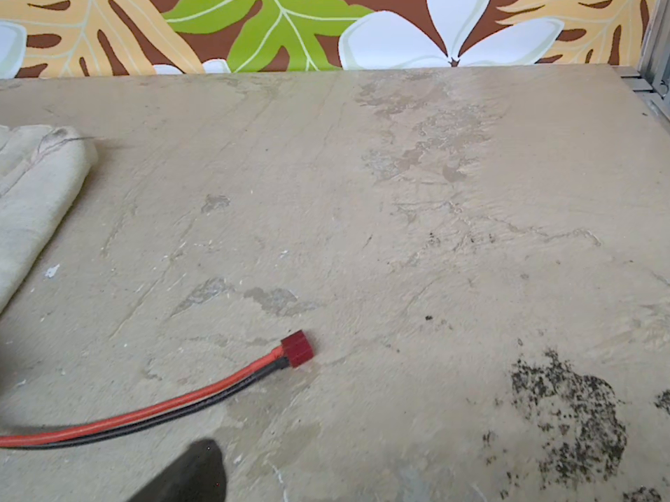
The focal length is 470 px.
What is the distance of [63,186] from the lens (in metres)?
0.331

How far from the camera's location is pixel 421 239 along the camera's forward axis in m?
0.280

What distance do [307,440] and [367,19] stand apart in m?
0.370

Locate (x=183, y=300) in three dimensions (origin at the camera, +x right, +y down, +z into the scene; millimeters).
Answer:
(-73, 22, 275)

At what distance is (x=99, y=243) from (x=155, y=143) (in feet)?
0.326

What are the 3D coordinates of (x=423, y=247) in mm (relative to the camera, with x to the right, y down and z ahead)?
(54, -2, 276)

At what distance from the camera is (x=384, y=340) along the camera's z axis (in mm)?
238

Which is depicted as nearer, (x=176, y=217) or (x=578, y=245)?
(x=578, y=245)

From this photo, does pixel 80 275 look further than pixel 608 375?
Yes

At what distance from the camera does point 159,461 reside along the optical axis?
8.61 inches

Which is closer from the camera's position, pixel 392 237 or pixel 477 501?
pixel 477 501

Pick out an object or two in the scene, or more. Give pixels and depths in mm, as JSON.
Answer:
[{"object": "red-black lead", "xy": [113, 424], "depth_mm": 225}]

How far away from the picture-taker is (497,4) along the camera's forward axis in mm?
420

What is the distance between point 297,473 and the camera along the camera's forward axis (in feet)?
0.669

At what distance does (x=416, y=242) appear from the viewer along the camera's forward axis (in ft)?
0.917

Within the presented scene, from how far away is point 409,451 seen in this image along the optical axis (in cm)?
20.1

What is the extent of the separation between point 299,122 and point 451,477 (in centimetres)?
27.5

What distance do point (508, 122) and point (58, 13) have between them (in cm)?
41.2
